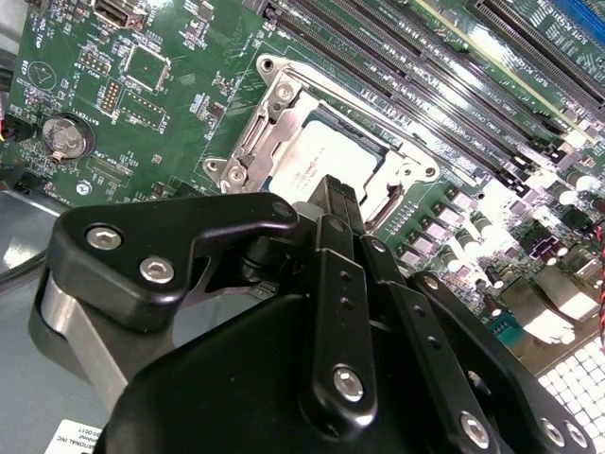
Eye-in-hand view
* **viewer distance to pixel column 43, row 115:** 17.7 cm
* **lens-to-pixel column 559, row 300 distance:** 19.9 cm
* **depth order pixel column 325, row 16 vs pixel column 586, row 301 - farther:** pixel column 586, row 301
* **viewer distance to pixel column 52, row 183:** 19.5 cm
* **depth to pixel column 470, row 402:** 7.2 cm
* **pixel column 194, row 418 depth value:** 5.4 cm
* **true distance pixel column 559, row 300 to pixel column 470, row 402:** 16.5 cm
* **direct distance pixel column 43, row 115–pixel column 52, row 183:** 3.6 cm
